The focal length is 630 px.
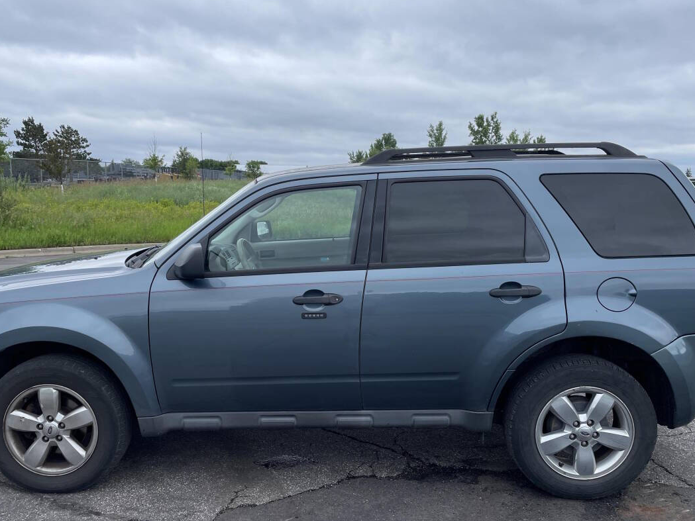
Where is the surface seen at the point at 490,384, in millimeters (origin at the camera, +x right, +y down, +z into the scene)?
(764, 662, 3375)

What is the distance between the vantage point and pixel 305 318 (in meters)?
3.35

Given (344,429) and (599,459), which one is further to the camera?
(344,429)

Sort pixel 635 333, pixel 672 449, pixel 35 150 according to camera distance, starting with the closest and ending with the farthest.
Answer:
pixel 635 333 < pixel 672 449 < pixel 35 150

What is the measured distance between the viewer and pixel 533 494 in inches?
137

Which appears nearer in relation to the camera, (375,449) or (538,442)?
(538,442)

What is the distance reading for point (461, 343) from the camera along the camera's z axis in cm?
334

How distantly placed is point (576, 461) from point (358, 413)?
119 centimetres

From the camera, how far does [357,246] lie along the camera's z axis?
3489 millimetres

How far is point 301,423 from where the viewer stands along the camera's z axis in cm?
348

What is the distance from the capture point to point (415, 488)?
3535 millimetres

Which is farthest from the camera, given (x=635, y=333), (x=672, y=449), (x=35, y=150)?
(x=35, y=150)

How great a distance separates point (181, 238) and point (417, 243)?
135cm

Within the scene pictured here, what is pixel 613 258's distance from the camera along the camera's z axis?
3395 millimetres

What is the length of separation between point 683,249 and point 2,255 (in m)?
16.0

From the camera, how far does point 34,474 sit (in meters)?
3.45

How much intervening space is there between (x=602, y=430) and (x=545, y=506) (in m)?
0.50

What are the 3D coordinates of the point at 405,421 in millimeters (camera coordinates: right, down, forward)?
(321, 887, 3473)

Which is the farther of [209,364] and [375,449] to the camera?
[375,449]

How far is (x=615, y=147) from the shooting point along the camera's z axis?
3.74 metres

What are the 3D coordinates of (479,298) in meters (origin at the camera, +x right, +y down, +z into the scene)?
(0.69, 0.20, 3.33)

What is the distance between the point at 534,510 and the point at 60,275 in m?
2.92

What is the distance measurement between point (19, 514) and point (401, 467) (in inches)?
82.8
